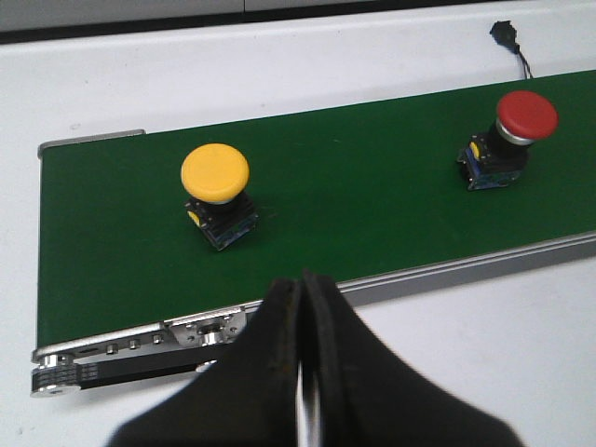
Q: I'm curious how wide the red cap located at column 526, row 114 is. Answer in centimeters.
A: Approx. 4 centimeters.
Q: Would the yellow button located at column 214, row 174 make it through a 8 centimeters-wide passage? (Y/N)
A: Y.
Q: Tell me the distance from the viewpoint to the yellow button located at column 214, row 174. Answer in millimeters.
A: Approx. 261 millimeters.
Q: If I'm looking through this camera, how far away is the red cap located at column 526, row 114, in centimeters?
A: Approx. 31 centimeters.
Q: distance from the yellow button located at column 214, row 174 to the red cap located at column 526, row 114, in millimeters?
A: Approx. 210 millimeters.
